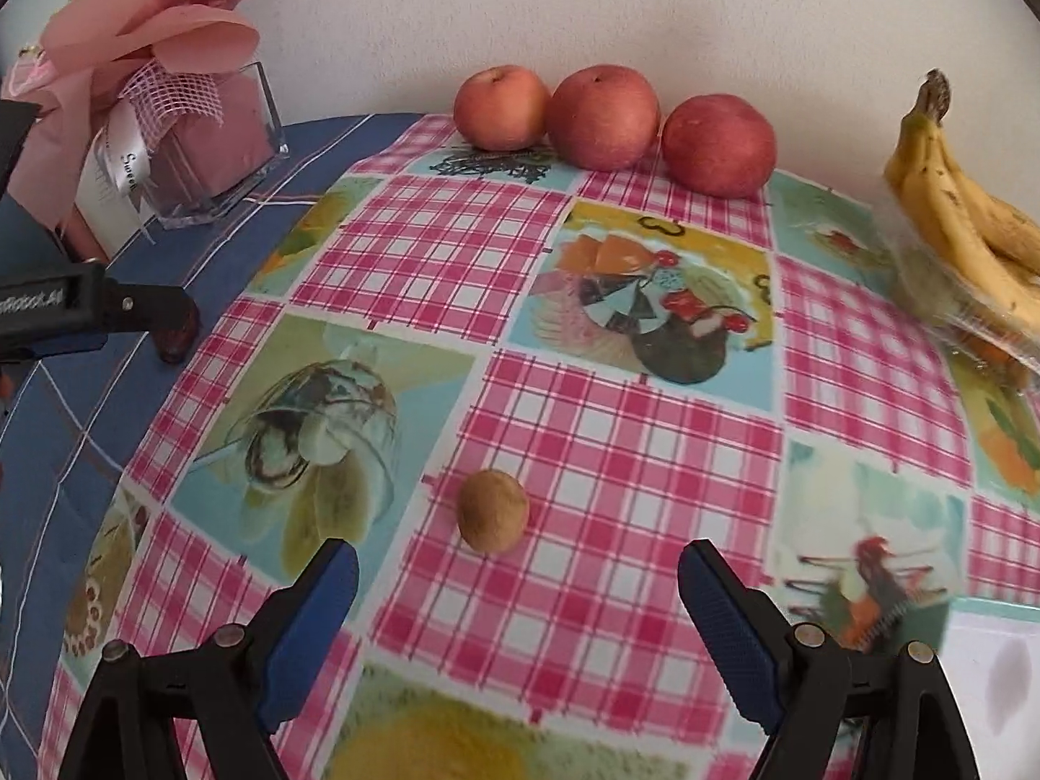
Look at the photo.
**Question:** Is the small tan round fruit located at (493,510) small enough across to fit a 0.01 metres opening? Write 1 for yes and 0 for no.
**Answer:** 0

**Question:** i need the depth for the pink wrapped bouquet located at (207,145)
**Answer:** approximately 0.234 metres

**Question:** Is the small tan round fruit located at (493,510) or is the dark fruit located at (178,340) the farther one from the camera?
**Answer:** the dark fruit

